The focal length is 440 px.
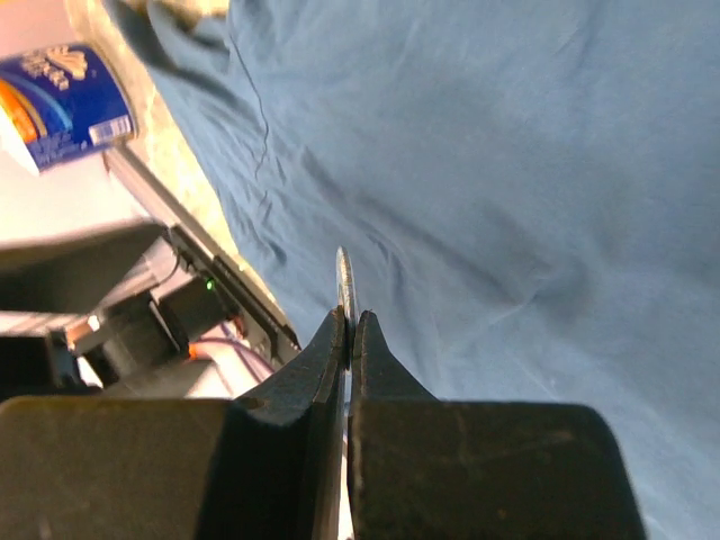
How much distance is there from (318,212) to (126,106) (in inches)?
11.82

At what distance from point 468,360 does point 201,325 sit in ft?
1.13

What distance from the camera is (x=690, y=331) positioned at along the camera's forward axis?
0.15 metres

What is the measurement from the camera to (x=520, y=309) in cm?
19.7

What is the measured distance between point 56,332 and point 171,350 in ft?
0.78

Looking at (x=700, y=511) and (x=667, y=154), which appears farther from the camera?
(x=700, y=511)

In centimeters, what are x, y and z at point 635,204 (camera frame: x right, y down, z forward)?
(8.5, -2.0, 13.9)

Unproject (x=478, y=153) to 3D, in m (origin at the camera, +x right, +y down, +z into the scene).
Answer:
(0.043, -0.045, 0.172)

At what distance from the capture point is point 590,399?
0.19 m

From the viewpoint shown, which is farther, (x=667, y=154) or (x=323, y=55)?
(x=323, y=55)

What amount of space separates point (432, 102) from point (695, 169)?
93 mm

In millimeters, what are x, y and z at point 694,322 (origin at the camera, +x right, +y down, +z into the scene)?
(108, 18, 144)

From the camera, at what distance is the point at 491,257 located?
0.635ft

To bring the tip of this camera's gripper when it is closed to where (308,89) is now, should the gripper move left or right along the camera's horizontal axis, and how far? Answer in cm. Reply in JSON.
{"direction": "left", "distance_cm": 2.5}

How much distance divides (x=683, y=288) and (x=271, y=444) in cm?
14.8

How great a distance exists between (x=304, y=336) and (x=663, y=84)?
321 mm

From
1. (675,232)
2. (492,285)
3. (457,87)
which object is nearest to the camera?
(675,232)

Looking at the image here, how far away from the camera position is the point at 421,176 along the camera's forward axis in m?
0.20

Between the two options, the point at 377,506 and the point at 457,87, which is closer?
the point at 377,506

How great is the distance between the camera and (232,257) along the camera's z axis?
0.46m

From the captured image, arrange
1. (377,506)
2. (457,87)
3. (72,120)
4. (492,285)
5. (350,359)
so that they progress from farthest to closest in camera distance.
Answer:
1. (72,120)
2. (492,285)
3. (457,87)
4. (350,359)
5. (377,506)

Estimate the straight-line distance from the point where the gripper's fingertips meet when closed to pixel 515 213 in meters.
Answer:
0.08

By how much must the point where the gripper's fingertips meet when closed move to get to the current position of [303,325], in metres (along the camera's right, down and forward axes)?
(-0.050, 0.031, 0.228)

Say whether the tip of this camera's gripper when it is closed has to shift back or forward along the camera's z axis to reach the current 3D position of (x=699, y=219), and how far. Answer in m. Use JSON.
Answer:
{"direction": "back", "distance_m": 0.021}

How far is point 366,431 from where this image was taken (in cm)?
3.2

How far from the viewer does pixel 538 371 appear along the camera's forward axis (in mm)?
208

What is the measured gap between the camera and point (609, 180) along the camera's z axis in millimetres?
141
